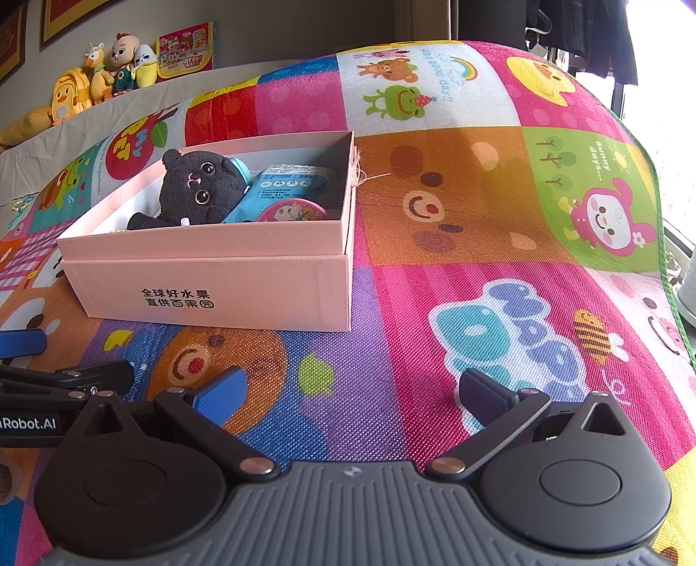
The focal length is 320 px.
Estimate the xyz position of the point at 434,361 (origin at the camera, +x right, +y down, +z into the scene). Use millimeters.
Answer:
(44, 37, 167)

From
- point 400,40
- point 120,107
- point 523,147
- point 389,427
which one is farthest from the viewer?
point 120,107

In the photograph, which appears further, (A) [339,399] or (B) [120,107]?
(B) [120,107]

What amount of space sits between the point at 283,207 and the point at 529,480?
0.162 meters

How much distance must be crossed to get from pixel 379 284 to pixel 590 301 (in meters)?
0.167

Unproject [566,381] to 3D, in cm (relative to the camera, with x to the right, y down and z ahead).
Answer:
(12.0, 5.0, 14.9)

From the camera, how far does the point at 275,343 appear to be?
0.175 m

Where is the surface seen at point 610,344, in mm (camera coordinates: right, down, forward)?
(177, 36, 168)

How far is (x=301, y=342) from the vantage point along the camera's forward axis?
0.176 m

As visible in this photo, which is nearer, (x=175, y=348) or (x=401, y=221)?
(x=175, y=348)

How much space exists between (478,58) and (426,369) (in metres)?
0.419

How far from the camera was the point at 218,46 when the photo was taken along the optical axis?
2.820 ft

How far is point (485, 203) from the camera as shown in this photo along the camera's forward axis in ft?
1.028

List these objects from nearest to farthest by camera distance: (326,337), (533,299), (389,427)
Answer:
1. (389,427)
2. (326,337)
3. (533,299)

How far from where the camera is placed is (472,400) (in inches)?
4.92

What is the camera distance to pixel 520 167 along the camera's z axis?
308 millimetres

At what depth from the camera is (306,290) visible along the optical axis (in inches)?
6.31

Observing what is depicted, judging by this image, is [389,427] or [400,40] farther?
[400,40]

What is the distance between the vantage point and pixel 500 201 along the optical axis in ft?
1.027

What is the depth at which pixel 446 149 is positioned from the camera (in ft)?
1.036

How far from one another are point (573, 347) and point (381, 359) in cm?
12.3

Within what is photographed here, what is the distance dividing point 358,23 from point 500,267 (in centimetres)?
108.0

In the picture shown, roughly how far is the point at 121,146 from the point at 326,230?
435mm
